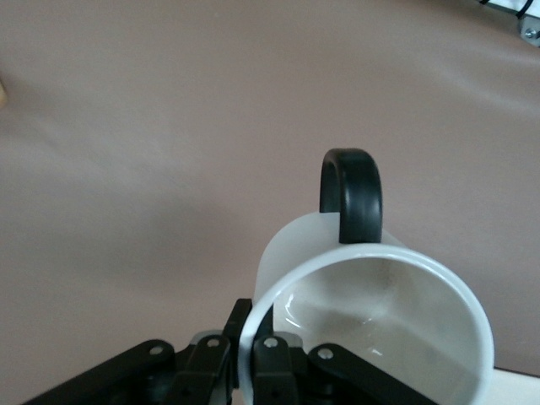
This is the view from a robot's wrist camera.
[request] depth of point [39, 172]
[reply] 37.1 cm
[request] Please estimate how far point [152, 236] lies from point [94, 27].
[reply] 25.2 cm
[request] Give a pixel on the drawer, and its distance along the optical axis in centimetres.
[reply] no drawer in view
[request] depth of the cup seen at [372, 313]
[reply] 18.6 cm
